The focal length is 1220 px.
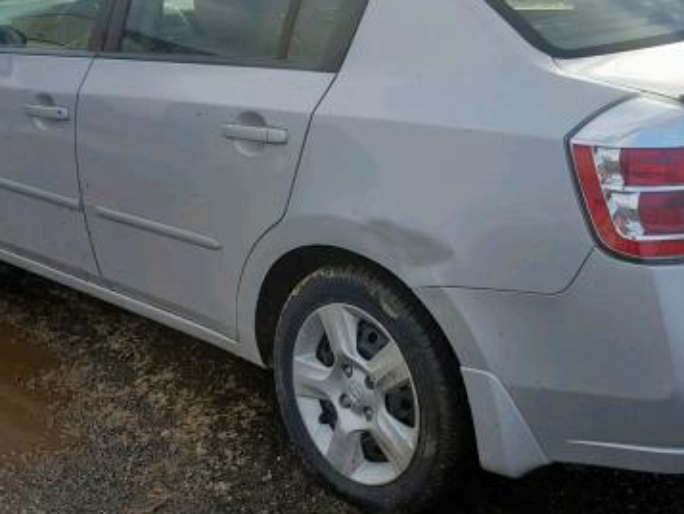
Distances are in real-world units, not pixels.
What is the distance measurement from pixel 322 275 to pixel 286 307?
185mm

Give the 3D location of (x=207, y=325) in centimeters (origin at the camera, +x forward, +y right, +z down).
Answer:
(357, -39, 20)

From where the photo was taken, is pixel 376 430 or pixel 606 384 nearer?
pixel 606 384

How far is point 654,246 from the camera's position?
250 centimetres

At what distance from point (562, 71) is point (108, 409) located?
1.94 m

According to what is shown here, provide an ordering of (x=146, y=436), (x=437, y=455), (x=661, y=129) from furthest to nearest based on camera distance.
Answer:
(x=146, y=436), (x=437, y=455), (x=661, y=129)

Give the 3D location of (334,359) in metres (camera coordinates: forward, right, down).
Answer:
(3.20, -0.02, 0.27)

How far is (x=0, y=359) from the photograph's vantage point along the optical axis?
4362 mm

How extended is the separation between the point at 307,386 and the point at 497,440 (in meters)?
0.65

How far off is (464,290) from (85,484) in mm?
1345

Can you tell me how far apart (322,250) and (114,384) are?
1.28m

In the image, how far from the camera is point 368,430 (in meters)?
3.16

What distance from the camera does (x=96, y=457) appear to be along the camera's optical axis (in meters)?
3.62

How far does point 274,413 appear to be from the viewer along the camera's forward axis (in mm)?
3833

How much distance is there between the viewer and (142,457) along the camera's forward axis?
11.8ft

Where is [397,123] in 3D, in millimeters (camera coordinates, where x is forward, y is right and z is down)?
(2872, 131, -314)

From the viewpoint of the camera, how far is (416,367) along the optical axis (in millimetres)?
2927

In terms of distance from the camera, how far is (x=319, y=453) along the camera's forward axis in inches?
130

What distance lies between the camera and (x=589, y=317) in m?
2.58

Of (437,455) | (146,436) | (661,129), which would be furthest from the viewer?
(146,436)

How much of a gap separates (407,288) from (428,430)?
0.35m

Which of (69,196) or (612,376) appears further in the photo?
(69,196)

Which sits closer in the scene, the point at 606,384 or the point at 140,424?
the point at 606,384
